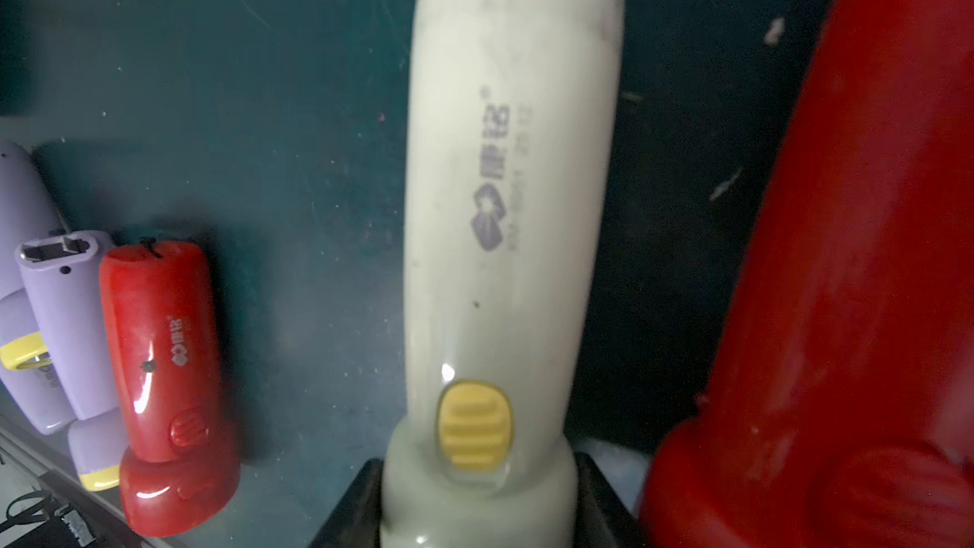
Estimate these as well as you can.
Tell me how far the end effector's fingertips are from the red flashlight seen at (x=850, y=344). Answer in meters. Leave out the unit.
0.079
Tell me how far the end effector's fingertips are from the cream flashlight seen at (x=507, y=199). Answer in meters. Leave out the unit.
0.071
